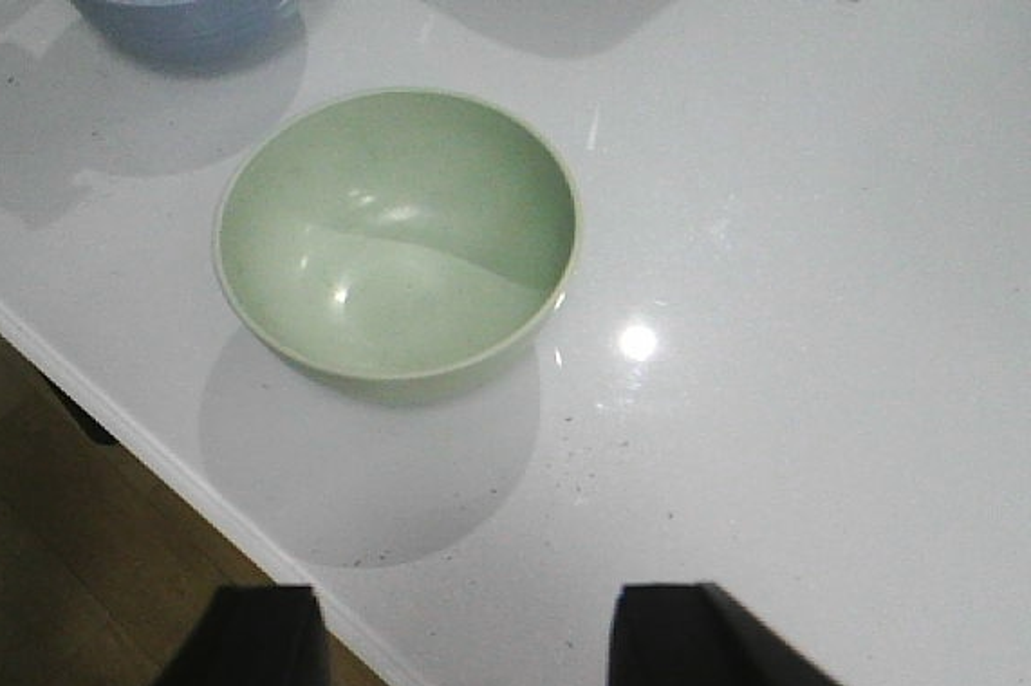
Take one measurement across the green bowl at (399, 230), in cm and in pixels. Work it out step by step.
Actual span ≈ 12.8 cm
Edges: (215, 236), (575, 236)
Apparent span = 575 − 215 = 360 px
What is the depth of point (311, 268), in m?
0.359
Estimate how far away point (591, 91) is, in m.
0.429
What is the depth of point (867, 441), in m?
0.338
